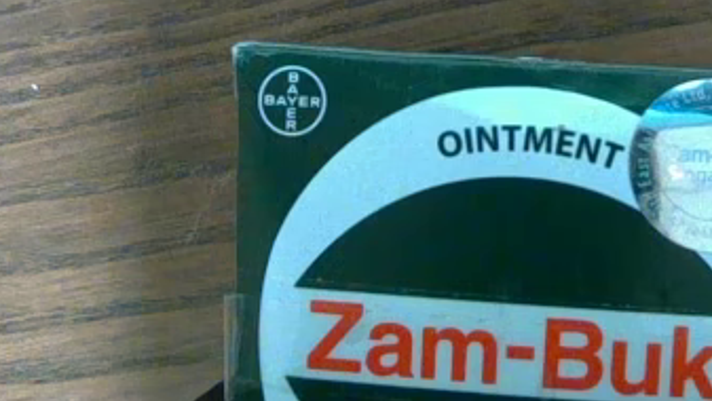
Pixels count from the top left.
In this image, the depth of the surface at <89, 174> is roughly 4 inches.
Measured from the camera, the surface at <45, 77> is 4 inches away.
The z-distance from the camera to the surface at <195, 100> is 4 inches.
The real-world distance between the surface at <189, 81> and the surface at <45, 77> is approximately 1 inch.
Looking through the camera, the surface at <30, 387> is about 5 inches away.
